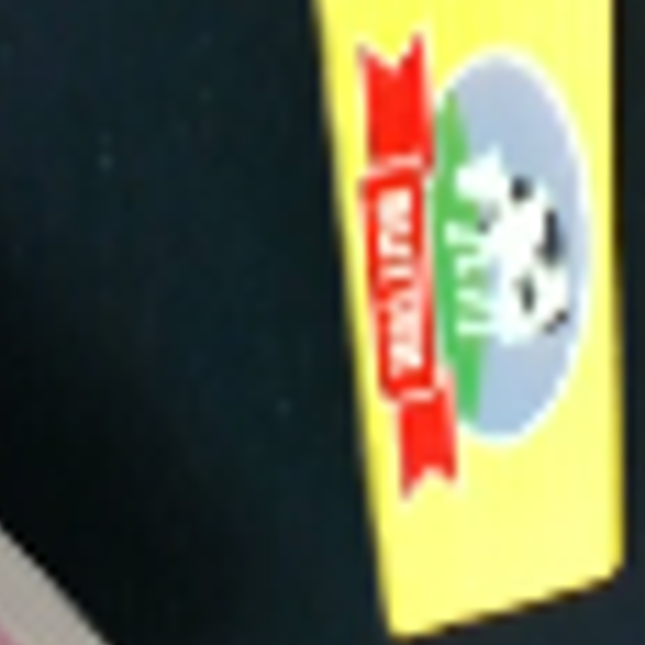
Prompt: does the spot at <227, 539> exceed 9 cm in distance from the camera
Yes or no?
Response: yes

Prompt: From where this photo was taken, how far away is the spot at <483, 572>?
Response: around 18 cm

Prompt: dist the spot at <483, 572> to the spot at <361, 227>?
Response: around 4 cm

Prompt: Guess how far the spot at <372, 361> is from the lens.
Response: around 16 cm

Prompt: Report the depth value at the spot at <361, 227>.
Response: around 16 cm

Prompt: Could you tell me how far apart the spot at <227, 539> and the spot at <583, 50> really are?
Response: around 8 cm

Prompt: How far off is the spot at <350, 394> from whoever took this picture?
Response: around 18 cm

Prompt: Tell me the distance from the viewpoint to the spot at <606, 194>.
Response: around 15 cm

